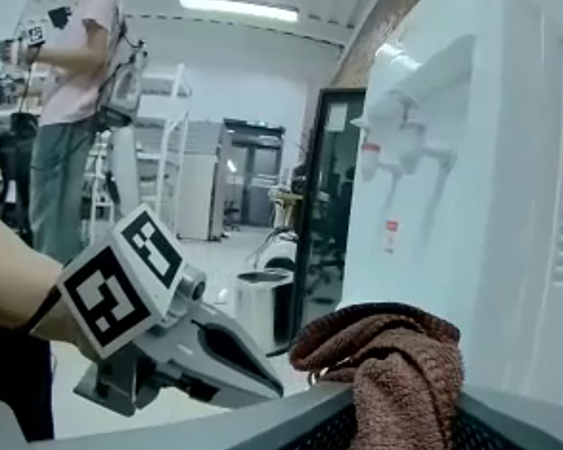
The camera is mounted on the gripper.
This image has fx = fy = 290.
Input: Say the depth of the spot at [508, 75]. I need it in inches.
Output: Around 5.7 in.
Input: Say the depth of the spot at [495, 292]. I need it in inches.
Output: Around 6.0 in.
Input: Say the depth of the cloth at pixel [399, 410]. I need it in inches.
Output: Around 2.9 in.
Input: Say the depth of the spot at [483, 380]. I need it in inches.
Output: Around 6.1 in.
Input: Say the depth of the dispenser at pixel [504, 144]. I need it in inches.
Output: Around 5.8 in.
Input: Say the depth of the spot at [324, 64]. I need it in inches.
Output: Around 148.5 in.
